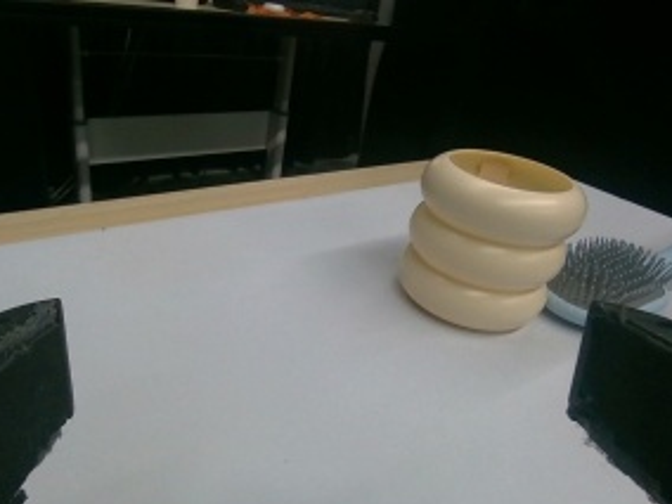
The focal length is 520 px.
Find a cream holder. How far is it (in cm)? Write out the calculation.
Position in the image: (495, 218)
Edge pixels: (410, 220), (561, 260)
Span in pixels = √((561 − 410)² + (260 − 220)²) = 156 px
Actual span ≈ 9.6 cm
Depth = focal length × actual span / span in pixels = 520 × 9.6 / 156 = 32.0 cm
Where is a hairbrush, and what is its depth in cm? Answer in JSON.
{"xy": [614, 273], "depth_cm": 37.9}
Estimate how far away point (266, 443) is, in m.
0.25
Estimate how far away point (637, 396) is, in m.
0.07
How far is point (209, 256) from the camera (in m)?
0.39
